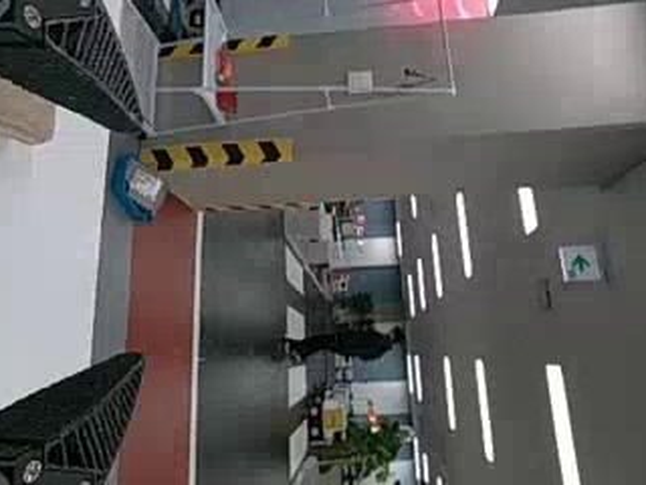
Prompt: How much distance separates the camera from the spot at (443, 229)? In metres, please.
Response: 8.04m

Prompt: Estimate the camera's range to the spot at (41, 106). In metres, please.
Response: 0.35m

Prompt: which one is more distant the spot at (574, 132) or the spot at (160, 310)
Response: the spot at (160, 310)

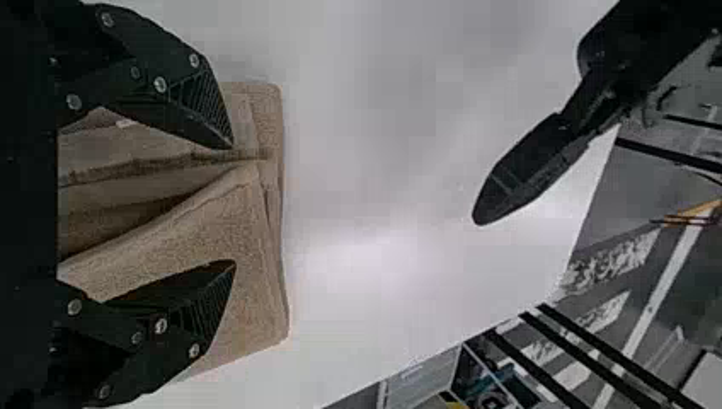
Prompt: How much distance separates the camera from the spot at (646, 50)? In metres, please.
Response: 0.22m

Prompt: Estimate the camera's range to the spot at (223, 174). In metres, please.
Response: 0.25m

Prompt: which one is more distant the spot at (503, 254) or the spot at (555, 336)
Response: the spot at (555, 336)

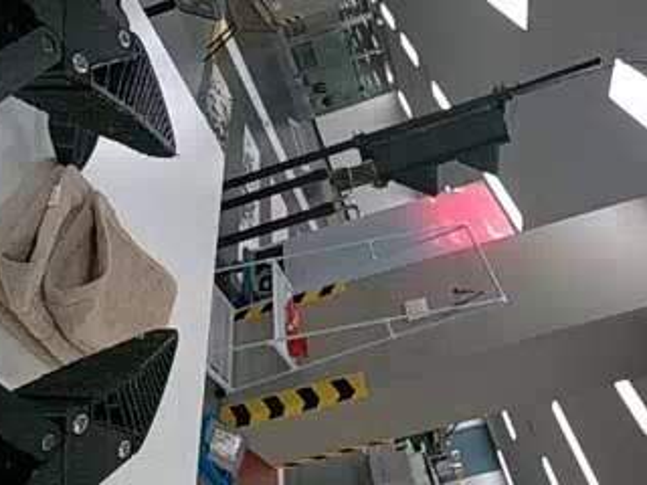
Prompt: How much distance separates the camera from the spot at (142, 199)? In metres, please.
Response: 0.63m

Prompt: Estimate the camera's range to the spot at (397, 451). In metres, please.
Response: 6.30m

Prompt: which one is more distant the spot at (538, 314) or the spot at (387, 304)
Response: the spot at (387, 304)

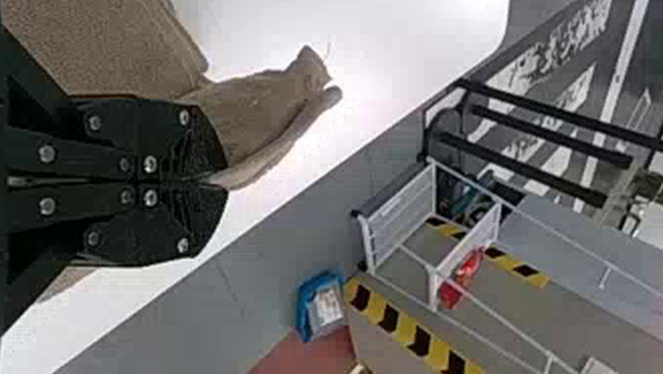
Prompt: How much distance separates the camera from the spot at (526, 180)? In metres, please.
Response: 3.43m

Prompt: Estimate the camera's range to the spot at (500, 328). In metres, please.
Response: 1.92m

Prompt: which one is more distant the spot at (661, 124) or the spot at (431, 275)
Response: the spot at (661, 124)

